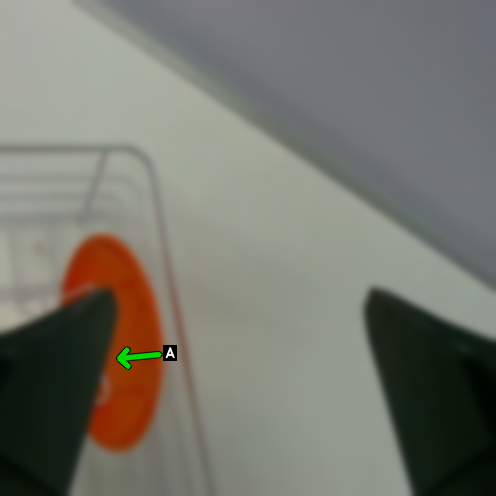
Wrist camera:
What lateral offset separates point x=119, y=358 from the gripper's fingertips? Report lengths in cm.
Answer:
Left 7.7 cm.
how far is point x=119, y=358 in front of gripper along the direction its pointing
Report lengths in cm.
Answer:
3.7 cm.
